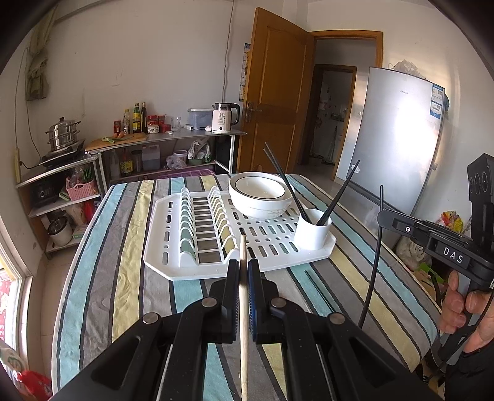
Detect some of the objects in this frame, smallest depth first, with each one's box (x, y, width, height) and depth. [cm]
- white cup: [294, 209, 38, 41], 35.6 cm
- black chopstick: [316, 159, 44, 67], 37.2 cm
- white plastic dish rack: [143, 186, 193, 94], 37.8 cm
- white bowl: [229, 172, 63, 47], 46.4 cm
- wooden cutting board: [85, 133, 62, 18], 91.6 cm
- electric kettle: [212, 103, 28, 30], 128.3 cm
- clear plastic storage box: [188, 108, 25, 22], 138.9 cm

